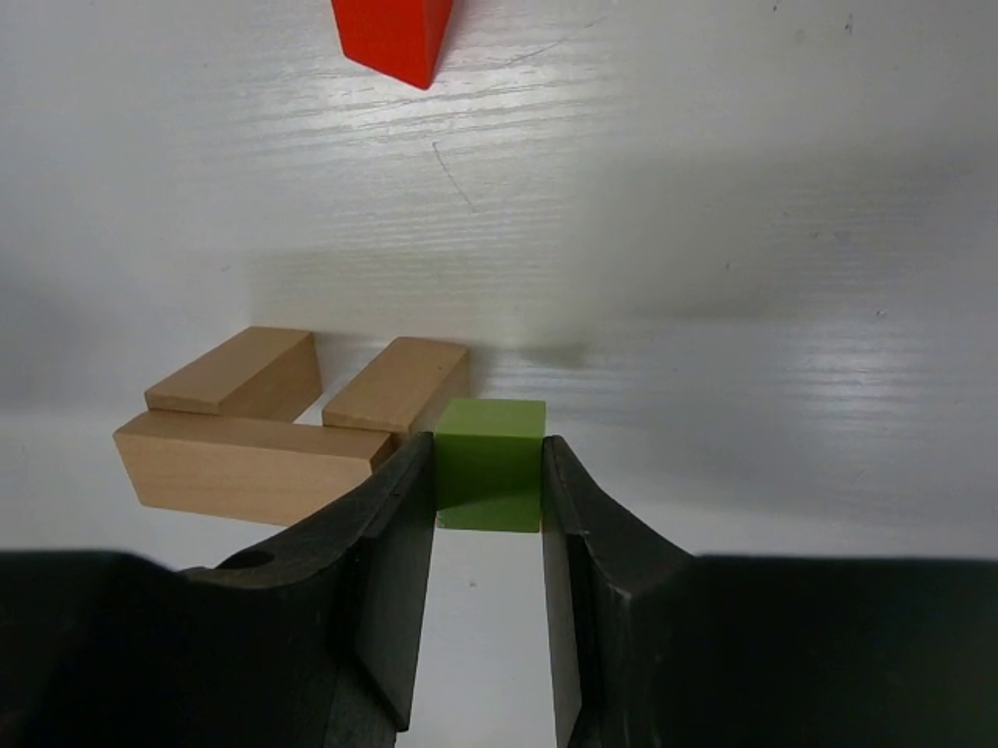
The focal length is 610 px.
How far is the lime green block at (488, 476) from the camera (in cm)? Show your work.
Real size ≈ 3.1 cm
Edges: (487, 531), (491, 402)
Size in the image = √((491 - 487)² + (531 - 402)²) = 129 px
Distance = focal length · real size / size in the image = 610 · 3.1 / 129 = 14.7 cm
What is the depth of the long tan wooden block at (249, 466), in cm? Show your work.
Real size ≈ 2.6 cm
Edges: (244, 519), (254, 422)
Size in the image = √((254 - 244)² + (519 - 422)²) = 98 px
Distance = focal length · real size / size in the image = 610 · 2.6 / 98 = 16.2 cm
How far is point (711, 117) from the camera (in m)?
0.149
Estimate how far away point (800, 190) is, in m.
0.151
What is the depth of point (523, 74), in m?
0.155
